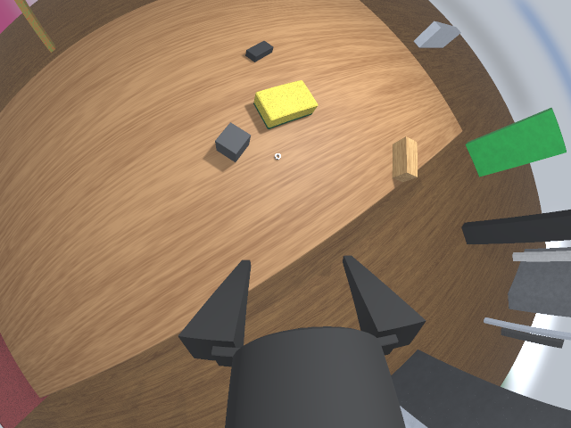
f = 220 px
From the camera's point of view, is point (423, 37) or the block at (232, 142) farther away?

Point (423, 37)

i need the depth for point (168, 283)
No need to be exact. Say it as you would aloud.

Thirty-one centimetres

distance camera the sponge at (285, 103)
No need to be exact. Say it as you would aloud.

Thirty-five centimetres

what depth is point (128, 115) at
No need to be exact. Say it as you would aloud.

Thirty-two centimetres

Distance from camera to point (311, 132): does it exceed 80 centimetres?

No

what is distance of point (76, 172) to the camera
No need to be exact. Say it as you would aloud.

Twenty-eight centimetres

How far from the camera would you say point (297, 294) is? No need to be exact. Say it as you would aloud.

Ninety-nine centimetres

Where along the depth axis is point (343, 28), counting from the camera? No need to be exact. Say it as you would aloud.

Forty-seven centimetres

